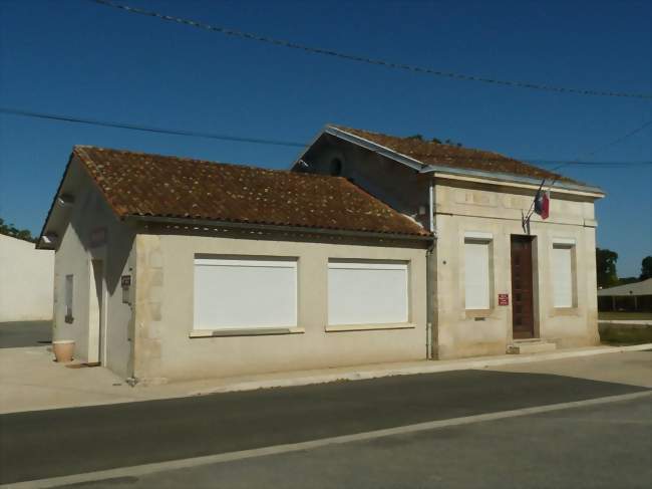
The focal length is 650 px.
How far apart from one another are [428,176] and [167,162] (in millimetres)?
6305

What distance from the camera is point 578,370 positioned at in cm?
1410

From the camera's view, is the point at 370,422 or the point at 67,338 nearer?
the point at 370,422

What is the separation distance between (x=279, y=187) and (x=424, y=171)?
357cm

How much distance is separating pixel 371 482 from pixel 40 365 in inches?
442

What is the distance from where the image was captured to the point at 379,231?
1491 centimetres

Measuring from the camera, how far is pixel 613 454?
6.61 meters

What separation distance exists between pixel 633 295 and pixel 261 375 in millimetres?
52446

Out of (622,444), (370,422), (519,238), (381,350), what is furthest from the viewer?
(519,238)

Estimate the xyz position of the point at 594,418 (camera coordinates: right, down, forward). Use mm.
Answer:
(3571, 2310, 8664)

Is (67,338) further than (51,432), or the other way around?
(67,338)

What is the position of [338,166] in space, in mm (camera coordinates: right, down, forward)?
(378, -2361, 19641)

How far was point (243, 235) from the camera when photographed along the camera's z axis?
1321cm

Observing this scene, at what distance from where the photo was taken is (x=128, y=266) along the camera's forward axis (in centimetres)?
1241

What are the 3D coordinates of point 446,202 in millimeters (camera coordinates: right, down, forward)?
(2988, -1042, 16094)

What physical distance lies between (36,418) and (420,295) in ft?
30.8

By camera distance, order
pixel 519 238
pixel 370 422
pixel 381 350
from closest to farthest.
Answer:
pixel 370 422, pixel 381 350, pixel 519 238

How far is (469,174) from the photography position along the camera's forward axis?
16172mm

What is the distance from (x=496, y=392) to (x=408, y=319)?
4.76 m

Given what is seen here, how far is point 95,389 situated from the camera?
11.5m

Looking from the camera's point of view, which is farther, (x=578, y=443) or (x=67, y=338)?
(x=67, y=338)

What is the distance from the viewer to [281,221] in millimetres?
13523

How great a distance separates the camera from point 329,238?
1438cm
